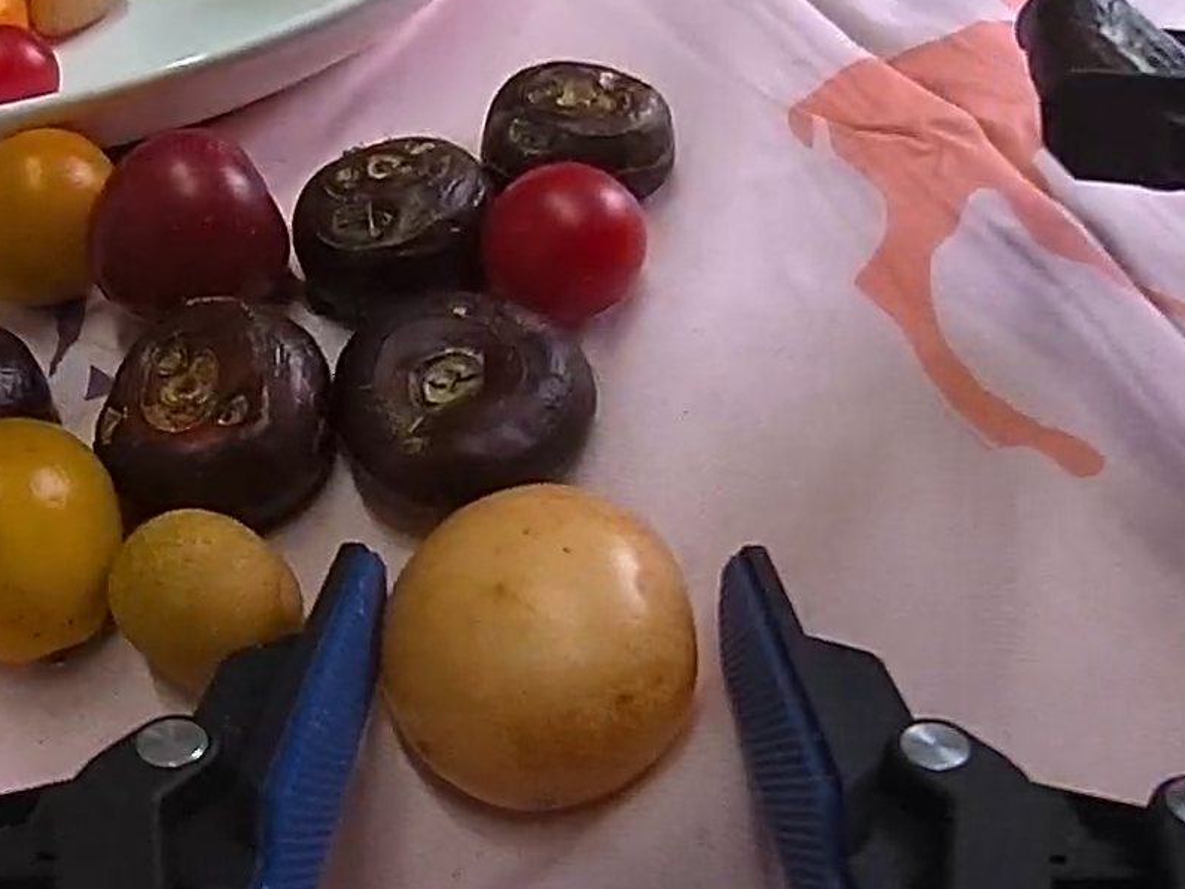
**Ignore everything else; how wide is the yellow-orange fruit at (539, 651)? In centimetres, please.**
Maybe 4.0 cm.

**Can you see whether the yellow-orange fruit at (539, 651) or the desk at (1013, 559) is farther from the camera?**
The desk is farther.

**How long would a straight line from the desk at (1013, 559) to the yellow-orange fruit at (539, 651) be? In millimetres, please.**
About 78 mm apart.

